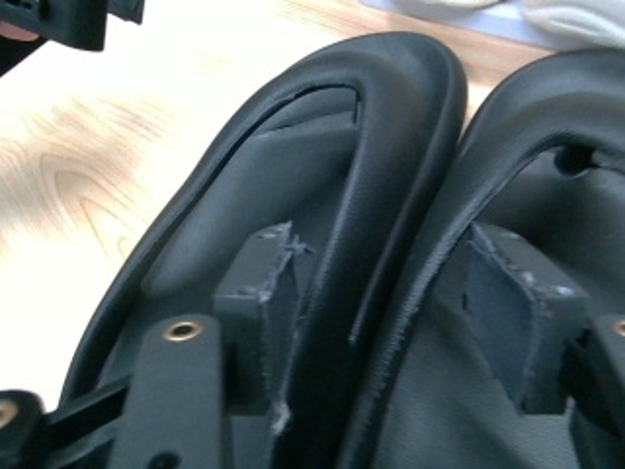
Question: Figure out whether the spot at <83, 430> or the spot at <81, 301> is nearer the camera. Reply in plain English.
Answer: That would be the spot at <83, 430>.

Question: Give the depth of the spot at <477, 63> relative to the camera. Reply in plain English.
Answer: Depth: 21.1 centimeters.

Question: How far away does the spot at <180, 36> sit from the point where this was shot? Reply in plain English.
Answer: 32.2 centimeters from the camera.

